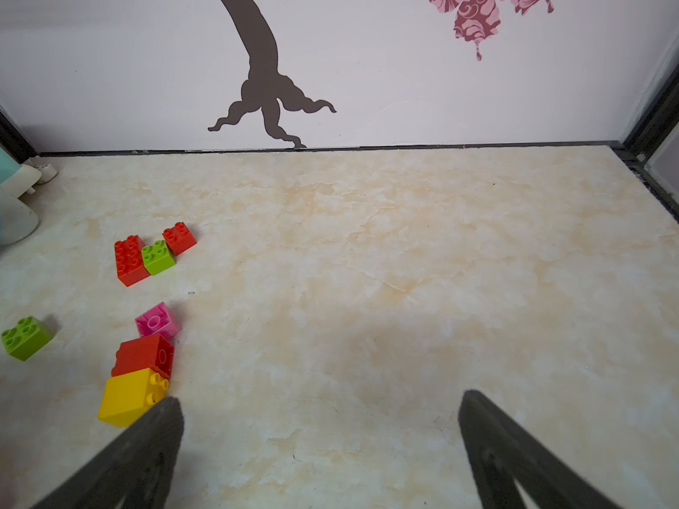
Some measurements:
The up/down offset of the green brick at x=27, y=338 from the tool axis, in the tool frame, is 13.7 cm down.
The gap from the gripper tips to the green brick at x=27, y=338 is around 39.2 cm.
